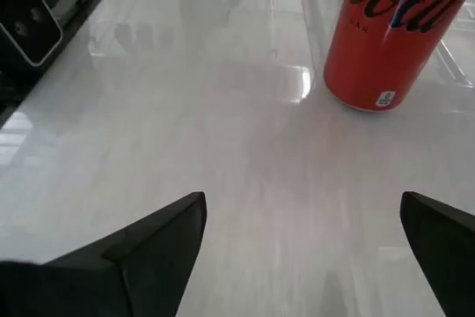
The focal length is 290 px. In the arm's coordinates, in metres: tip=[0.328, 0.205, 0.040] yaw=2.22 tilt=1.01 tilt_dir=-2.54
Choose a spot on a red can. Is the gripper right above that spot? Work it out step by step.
Red can: pixel (386, 48)
Spot straight below the gripper: (293, 254)
Offset right in the image ≈ 0.055 m
Offset up in the image ≈ 0.111 m
Image right, in the arm's axes = (cos(yaw), sin(yaw)) = (cos(2.22), sin(2.22)) = (-0.605, 0.797)
Image up, in the arm's axes = (-sin(yaw), cos(yaw)) = (-0.797, -0.605)
Move = offset right × image right + offset up × image up = 0.055 × (-0.605, 0.797) + 0.111 × (-0.797, -0.605) = (-0.122, -0.023) m
Goal = tip + move = (0.328, 0.205) + (-0.122, -0.023) = (0.206, 0.182) m
Distance to move = √((-0.122)² + (-0.023)²) = 0.124 m
Lined up (within 0.02 m)? 0.124 ≥ 0.02, so no
